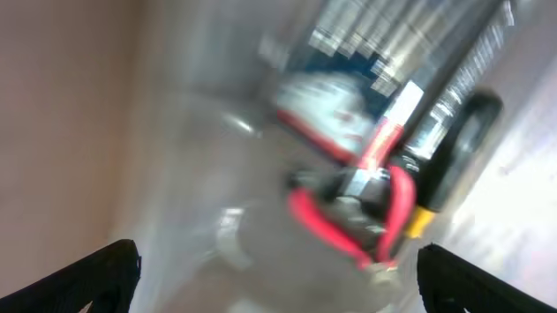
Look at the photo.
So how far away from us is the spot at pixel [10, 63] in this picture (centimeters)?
28.1
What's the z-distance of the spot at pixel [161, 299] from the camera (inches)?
11.7
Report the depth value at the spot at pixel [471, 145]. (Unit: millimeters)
178
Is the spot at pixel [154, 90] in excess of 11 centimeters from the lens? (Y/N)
Y
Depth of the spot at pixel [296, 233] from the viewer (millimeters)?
237
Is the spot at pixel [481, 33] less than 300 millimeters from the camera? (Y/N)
Y
